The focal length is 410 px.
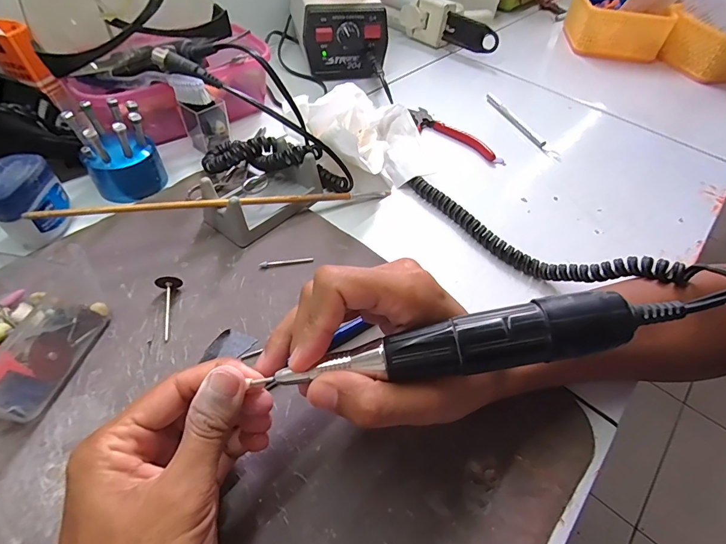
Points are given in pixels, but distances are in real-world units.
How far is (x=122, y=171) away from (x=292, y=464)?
0.285m

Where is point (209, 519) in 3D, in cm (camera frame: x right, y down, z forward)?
(-6.2, 10.1, 16.6)

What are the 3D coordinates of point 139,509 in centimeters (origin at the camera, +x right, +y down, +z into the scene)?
(-8.6, 9.1, 15.8)

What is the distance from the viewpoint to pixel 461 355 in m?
0.171

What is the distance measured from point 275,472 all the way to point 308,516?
3.0cm

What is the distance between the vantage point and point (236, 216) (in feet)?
1.070

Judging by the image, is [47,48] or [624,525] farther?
[624,525]

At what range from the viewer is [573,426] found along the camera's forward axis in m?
0.255

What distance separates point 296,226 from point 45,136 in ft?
0.711

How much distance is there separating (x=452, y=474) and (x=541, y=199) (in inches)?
11.17

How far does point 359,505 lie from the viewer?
221 millimetres

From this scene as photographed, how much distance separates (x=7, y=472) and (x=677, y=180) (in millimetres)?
621

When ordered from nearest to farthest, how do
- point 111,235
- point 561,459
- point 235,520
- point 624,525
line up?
point 235,520
point 561,459
point 111,235
point 624,525

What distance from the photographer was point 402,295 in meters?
0.183

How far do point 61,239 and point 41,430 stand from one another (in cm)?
16.4

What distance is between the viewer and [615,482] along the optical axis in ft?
3.457

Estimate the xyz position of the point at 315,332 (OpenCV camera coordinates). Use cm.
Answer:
(-2.1, 2.7, 18.0)

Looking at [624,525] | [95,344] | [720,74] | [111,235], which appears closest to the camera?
[95,344]

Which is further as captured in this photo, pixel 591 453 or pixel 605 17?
pixel 605 17

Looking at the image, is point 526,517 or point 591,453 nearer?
point 526,517

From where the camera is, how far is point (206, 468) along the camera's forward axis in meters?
0.171

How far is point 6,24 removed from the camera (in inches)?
14.92

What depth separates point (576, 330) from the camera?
165 millimetres
